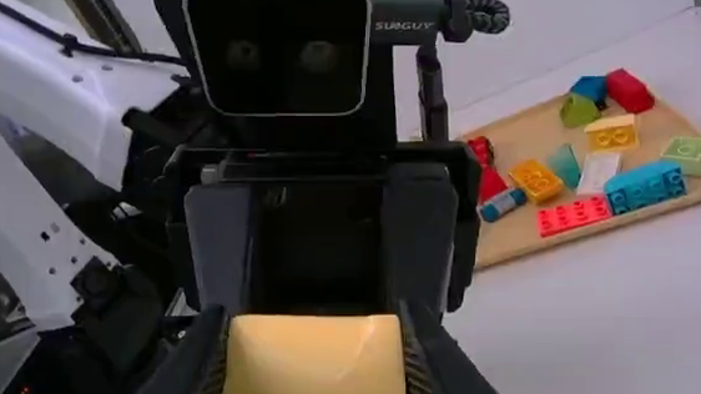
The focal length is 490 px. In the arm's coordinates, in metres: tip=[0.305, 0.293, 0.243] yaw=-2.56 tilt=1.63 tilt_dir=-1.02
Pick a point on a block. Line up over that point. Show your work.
Block: at (316, 384)
Where the gripper would land: (320, 330)
Error right in the image ≈ -0.002 m
Error up in the image ≈ -0.012 m
Image right, in the arm's axes = (cos(yaw), sin(yaw)) = (cos(-2.56), sin(-2.56)) = (-0.836, -0.549)
Image up, in the arm's axes = (-sin(yaw), cos(yaw)) = (0.549, -0.836)
Move = error right × image right + error up × image up = -0.002 × (-0.836, -0.549) + (-0.012) × (0.549, -0.836) = (-0.005, 0.011) m
Goal = tip + move = (0.305, 0.293) + (-0.005, 0.011) = (0.300, 0.304) m
Distance to move = √((-0.005)² + 0.011²) = 0.012 m
Lined up before moving (within 0.02 m)? 0.012 < 0.02, so yes
